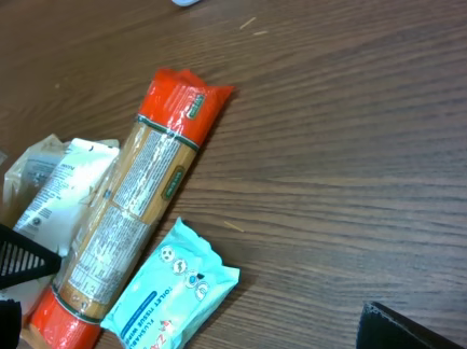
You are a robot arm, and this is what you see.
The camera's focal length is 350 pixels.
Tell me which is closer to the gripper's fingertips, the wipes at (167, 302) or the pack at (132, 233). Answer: the wipes
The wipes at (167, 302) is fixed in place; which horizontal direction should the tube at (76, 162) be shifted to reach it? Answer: right
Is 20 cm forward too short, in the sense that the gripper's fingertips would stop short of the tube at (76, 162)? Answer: yes
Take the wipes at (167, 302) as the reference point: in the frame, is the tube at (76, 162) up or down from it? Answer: up
